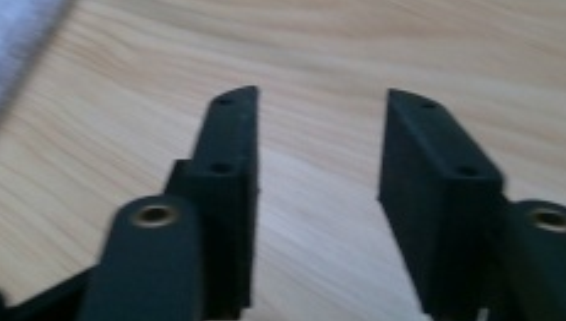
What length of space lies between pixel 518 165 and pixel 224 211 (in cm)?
12.2

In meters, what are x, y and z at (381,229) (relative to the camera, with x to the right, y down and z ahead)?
(0.029, 0.020, 0.159)

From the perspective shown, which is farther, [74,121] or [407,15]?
[407,15]

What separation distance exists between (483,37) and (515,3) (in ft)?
0.09

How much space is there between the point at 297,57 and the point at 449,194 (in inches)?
5.44

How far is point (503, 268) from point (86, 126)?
15.9cm

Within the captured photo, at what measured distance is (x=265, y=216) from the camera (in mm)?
165

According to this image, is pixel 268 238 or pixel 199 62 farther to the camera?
pixel 199 62

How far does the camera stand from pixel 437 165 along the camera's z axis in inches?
3.09

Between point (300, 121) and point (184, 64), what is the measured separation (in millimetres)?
55

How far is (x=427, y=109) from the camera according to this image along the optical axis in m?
0.10

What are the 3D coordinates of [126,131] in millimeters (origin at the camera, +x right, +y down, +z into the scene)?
(-56, -11, 190)

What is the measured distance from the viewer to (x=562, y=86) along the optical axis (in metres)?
0.18

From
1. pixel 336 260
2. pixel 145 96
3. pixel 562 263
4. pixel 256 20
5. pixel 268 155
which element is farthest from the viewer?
pixel 256 20

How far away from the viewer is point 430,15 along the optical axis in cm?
21.4

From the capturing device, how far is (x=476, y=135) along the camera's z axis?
0.578 feet

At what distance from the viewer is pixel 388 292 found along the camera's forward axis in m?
0.15

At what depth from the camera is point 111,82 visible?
0.675 ft

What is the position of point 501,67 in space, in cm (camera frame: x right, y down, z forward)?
(8.0, -3.4, 19.4)

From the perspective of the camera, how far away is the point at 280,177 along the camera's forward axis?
0.17 metres

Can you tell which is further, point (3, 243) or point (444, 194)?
point (3, 243)

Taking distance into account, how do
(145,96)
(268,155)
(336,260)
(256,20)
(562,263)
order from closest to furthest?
(562,263) → (336,260) → (268,155) → (145,96) → (256,20)
